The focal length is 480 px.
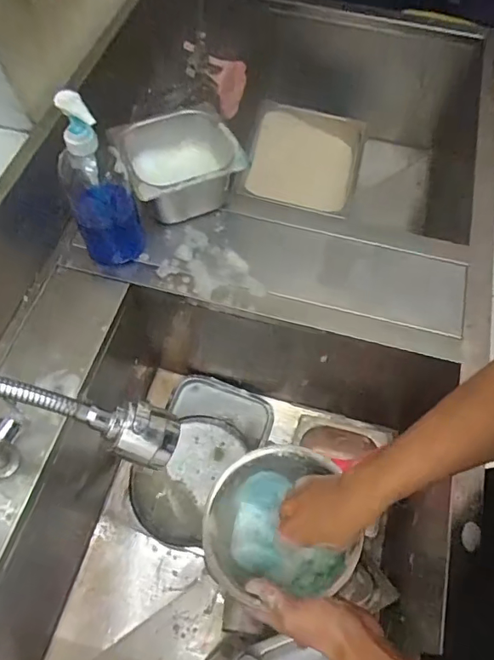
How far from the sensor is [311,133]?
130.3 centimetres

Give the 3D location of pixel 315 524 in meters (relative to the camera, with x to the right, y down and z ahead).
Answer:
(0.069, 0.196, 0.478)

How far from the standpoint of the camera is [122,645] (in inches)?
30.99

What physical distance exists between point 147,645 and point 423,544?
1.588 ft

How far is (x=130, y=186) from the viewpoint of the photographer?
705mm

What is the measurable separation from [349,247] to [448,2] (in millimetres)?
1980

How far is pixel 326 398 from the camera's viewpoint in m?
0.937

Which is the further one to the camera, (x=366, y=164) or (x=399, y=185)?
(x=366, y=164)

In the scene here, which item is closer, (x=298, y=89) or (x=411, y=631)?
(x=411, y=631)

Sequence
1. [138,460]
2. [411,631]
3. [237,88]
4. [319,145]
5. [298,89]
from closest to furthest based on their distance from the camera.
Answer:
[138,460] → [411,631] → [237,88] → [319,145] → [298,89]

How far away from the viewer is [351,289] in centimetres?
75.9

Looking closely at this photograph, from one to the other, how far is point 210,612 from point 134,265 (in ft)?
1.954

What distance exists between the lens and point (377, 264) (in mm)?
783

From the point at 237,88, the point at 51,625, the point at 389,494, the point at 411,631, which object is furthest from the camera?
the point at 237,88

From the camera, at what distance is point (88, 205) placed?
696 mm

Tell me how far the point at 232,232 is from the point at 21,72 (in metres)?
0.385

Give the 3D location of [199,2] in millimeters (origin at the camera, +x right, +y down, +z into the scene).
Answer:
(-120, -827, 1272)

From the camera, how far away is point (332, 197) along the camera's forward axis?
142.9 cm

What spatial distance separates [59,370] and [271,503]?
347 mm

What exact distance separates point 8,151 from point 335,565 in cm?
78.7

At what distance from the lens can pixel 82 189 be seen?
26.68 inches

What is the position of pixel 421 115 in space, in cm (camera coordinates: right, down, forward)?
(48.5, -59.4, 136.9)
